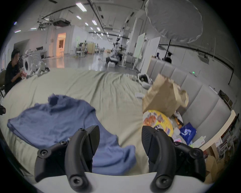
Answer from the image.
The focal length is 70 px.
<question>Looking at this photo, what's the depth of the yellow package located at (156, 121)? [centimeters]</question>
<answer>32.0cm</answer>
<question>How far from the brown paper bag located at (164, 96) is the yellow package located at (156, 121)? [centimeters]</question>
<answer>13.5cm</answer>
<question>the depth at the brown paper bag located at (164, 96)? [centimeters]</question>
<answer>32.9cm</answer>
<question>Tell me if point (87, 65) is beyond 220cm from the camera.</question>
<answer>Yes</answer>
<question>Say the depth of point (168, 103). [centimeters]</question>
<answer>34.7cm</answer>
